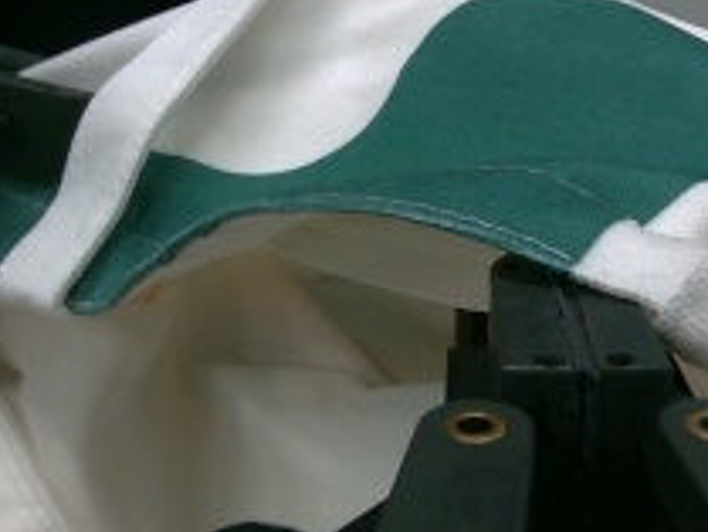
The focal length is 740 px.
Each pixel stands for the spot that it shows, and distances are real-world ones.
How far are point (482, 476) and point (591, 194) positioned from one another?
6.9cm

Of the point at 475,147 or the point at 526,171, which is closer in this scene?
the point at 526,171

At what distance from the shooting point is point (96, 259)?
181 mm

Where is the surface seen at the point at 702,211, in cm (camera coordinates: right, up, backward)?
(5.4, 0.9, -10.8)

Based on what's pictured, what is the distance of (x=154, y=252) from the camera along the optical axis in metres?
0.17

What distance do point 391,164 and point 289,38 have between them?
5.7cm

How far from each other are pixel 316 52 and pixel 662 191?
0.12 metres

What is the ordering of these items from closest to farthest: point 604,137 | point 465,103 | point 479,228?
point 479,228 < point 604,137 < point 465,103

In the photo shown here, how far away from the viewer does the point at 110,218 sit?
7.16 inches

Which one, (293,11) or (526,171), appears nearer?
(526,171)

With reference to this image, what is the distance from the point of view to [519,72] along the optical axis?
0.18 metres

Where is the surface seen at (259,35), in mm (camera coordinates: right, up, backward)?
(-25, 63, -207)

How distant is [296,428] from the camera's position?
0.28 meters

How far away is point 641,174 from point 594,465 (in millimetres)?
66

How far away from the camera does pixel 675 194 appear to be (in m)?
0.11

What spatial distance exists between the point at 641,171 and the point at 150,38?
140 millimetres

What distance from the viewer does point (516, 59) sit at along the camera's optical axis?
0.589 ft

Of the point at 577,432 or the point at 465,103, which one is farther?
the point at 465,103

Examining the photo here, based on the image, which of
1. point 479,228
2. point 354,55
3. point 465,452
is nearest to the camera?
point 465,452

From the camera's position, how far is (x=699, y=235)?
10.3 centimetres

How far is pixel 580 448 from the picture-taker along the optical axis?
76 mm

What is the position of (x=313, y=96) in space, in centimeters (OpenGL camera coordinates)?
(-1.0, 4.5, -19.9)

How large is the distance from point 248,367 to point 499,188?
0.18 meters
